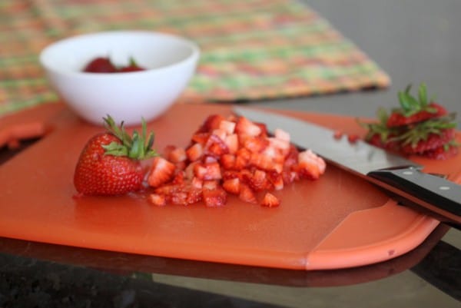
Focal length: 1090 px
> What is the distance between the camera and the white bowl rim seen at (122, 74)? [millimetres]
It's roughly 702 mm from the lens.
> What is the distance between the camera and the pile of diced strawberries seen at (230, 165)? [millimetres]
It's roughly 635 mm from the lens.
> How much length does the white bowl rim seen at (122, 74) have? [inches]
It's 4.3 in long.
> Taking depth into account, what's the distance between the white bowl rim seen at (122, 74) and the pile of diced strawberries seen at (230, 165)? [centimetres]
Looks like 11.3 cm.
